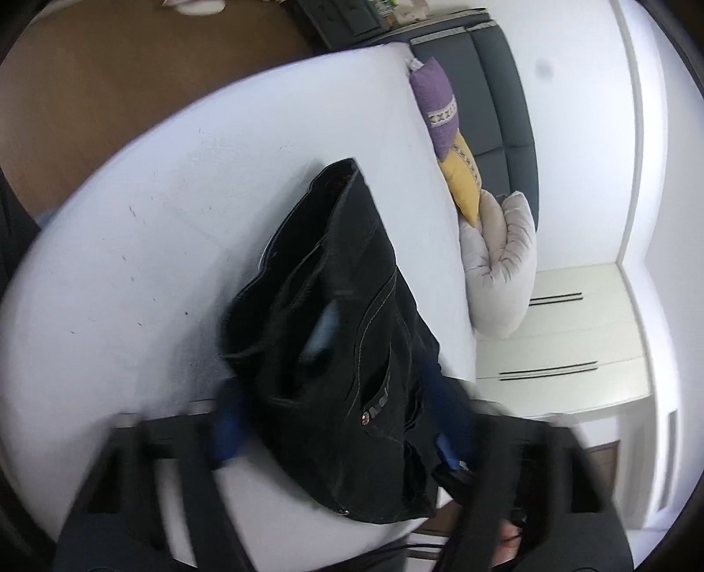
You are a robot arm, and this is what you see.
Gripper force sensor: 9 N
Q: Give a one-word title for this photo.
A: Bedroom
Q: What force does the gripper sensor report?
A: The gripper sensor reports a force of 9 N.
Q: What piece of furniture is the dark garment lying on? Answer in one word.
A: Bed
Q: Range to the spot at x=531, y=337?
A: The spot at x=531, y=337 sits about 2.32 meters away.
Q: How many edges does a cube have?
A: A cube has twelve edges.
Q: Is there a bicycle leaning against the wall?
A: No, there is no bicycle in view.
